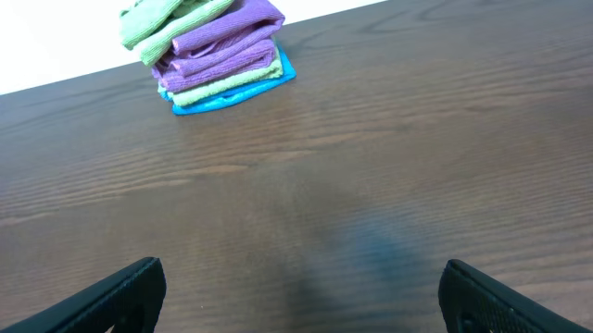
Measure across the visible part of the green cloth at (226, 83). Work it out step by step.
Actual size ≈ 14.3 cm
Edge pixels: (177, 104), (280, 61)
Apparent size = √((280 - 177)² + (104 - 61)²) = 112 px
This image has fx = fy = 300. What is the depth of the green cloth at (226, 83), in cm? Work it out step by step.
Depth = focal length × actual size / apparent size = 300 × 14.3 / 112 = 38.3 cm
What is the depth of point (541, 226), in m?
0.220
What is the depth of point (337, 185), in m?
0.280
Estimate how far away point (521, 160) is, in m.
0.261
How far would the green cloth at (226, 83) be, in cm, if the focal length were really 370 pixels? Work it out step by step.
Depth = focal length × actual size / apparent size = 370 × 14.3 / 112 = 47.2 cm
